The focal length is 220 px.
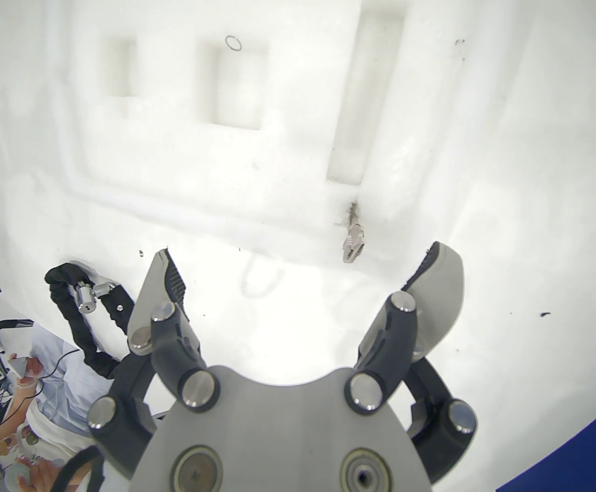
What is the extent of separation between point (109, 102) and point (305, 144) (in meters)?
0.158

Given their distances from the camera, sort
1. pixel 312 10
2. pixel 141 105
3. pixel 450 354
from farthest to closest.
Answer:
pixel 450 354
pixel 141 105
pixel 312 10

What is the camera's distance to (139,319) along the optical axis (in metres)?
0.088

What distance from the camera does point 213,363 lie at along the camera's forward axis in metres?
0.308

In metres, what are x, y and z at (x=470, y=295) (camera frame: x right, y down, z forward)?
(0.148, 0.047, 0.177)

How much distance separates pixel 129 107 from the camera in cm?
16.2

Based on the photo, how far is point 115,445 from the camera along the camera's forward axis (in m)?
0.058

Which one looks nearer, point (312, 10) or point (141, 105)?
point (312, 10)

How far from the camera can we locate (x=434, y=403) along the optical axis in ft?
0.232

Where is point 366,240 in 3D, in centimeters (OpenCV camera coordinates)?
(5.0, 0.2, 14.8)

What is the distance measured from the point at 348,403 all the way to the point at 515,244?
0.183 metres

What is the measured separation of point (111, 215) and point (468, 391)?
0.434m

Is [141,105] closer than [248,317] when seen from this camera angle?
Yes

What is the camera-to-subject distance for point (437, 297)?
0.265 feet

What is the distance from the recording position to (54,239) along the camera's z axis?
1.012 feet

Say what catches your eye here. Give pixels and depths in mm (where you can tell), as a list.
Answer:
- white foam tray (186, 162): 165 mm
- key (353, 239)
- shiny cylinder (85, 298): 271 mm

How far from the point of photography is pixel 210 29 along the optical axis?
0.422ft

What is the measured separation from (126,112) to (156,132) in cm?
3.0
